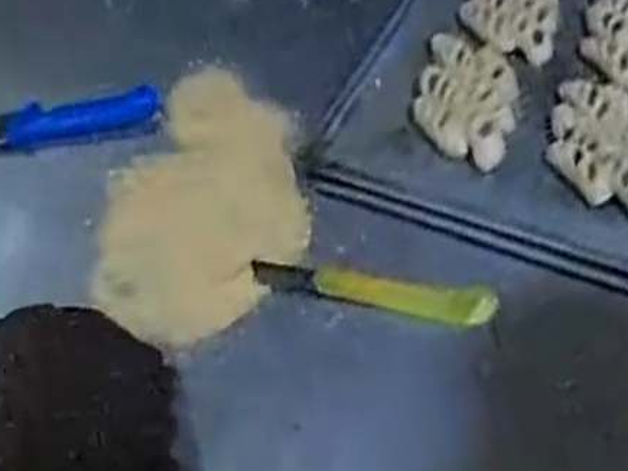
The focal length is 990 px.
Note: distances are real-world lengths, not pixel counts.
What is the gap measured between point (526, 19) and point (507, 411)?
0.351 meters

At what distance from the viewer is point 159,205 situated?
0.788 m

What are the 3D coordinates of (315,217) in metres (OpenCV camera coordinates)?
(0.001, -0.014, 0.774)

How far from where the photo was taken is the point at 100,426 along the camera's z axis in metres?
0.670

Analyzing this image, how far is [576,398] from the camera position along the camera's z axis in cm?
68.2

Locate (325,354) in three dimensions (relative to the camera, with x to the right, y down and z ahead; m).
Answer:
(0.008, 0.086, 0.721)

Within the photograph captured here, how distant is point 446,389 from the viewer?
2.294 ft

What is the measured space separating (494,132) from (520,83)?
0.067 metres

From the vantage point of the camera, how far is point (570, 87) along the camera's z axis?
805mm

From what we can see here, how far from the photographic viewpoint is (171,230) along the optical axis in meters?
0.771

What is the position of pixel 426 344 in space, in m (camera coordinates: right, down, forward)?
(0.081, 0.078, 0.717)

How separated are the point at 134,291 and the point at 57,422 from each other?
12.5 cm

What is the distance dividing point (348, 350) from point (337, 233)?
0.094 metres

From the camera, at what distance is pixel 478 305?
0.716 metres

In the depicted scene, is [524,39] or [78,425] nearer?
[78,425]

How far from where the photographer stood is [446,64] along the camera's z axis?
0.797 m

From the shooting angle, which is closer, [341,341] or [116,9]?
[341,341]

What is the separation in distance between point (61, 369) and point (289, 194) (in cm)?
23.8

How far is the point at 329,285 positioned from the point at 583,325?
0.185m

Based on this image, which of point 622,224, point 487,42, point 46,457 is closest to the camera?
point 46,457

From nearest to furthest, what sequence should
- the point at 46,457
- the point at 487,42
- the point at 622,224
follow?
the point at 46,457, the point at 622,224, the point at 487,42

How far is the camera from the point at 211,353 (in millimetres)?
716
